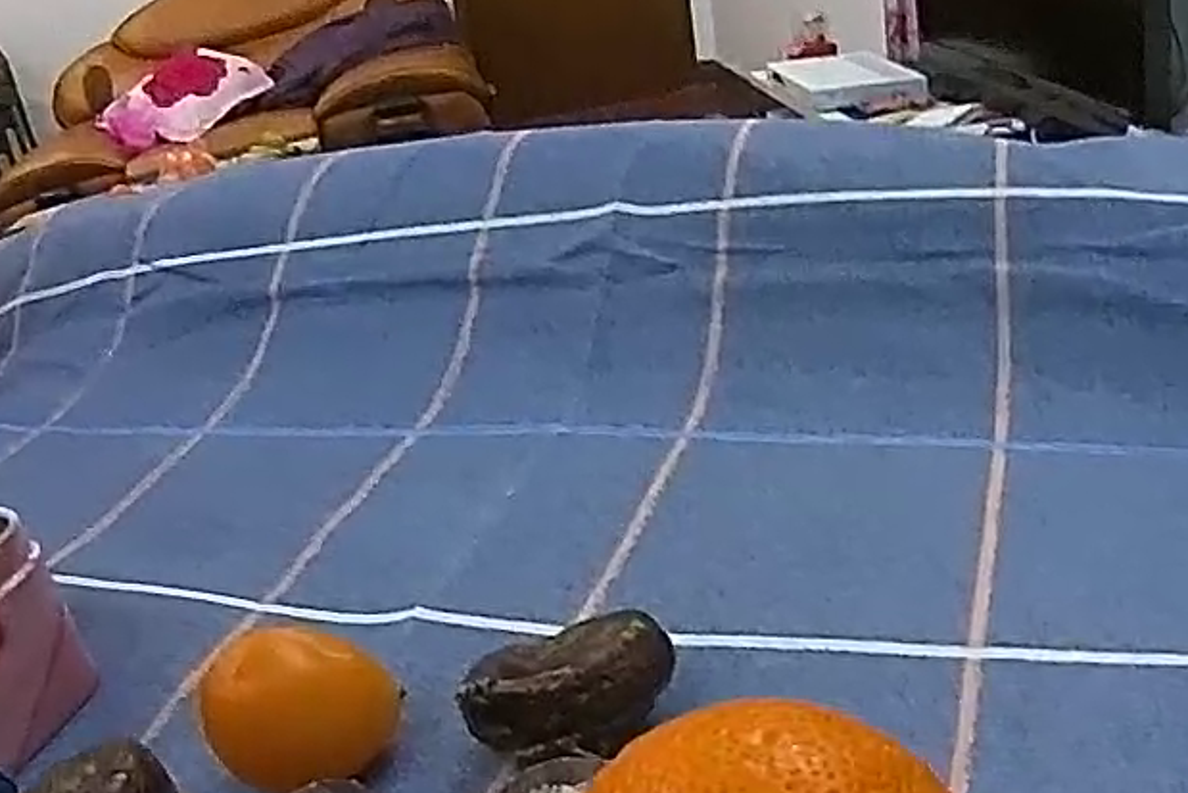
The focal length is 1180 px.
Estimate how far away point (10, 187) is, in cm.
287.6
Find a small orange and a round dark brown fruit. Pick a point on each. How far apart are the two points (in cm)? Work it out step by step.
Small orange: at (292, 707), depth ≈ 21.6 cm
Round dark brown fruit: at (580, 690), depth ≈ 21.5 cm
Gap in the image plane ≈ 5.8 cm
Depth gap = 21.6 - 21.5 = 0.1 cm
Total distance = √(gap in the image plane² + depth gap²) = √(5.8² + 0.1²) = 5.8 cm
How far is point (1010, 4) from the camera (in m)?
1.72
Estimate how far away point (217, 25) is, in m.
3.26
